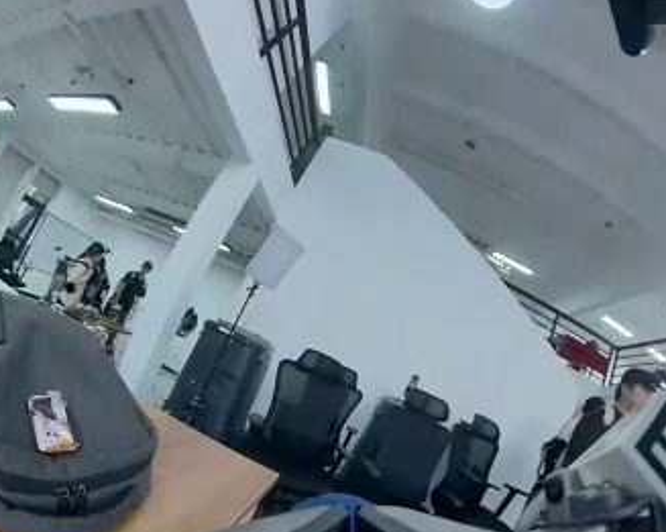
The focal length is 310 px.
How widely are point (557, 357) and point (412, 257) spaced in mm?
2135

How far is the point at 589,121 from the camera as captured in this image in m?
3.844

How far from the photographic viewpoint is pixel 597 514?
0.294 feet

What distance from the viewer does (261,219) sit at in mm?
4072

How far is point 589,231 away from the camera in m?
5.429

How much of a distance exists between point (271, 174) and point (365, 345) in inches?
78.87

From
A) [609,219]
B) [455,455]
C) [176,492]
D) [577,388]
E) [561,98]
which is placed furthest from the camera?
[609,219]

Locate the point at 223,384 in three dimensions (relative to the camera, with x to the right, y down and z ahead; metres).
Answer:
(-0.877, 0.888, 2.214)

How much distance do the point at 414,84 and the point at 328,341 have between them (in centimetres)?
461.5

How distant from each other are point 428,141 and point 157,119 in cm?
476.2

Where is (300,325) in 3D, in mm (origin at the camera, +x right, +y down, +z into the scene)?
(-341, 600, 3142)

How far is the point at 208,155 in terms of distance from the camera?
351.2cm

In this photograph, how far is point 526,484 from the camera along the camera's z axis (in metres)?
2.450

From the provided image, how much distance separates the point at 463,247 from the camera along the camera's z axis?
11.658ft

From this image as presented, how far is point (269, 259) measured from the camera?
7.402 ft

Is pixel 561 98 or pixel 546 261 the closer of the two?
pixel 561 98

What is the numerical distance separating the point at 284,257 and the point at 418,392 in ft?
4.649

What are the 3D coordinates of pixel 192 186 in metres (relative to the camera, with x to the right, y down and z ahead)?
(-1.968, -1.186, 4.317)

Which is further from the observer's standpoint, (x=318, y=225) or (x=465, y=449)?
(x=318, y=225)

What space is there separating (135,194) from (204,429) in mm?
4641

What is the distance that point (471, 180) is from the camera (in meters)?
6.293

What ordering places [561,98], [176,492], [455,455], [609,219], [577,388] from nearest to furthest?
[176,492] → [455,455] → [577,388] → [561,98] → [609,219]

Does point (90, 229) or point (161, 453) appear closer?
point (161, 453)
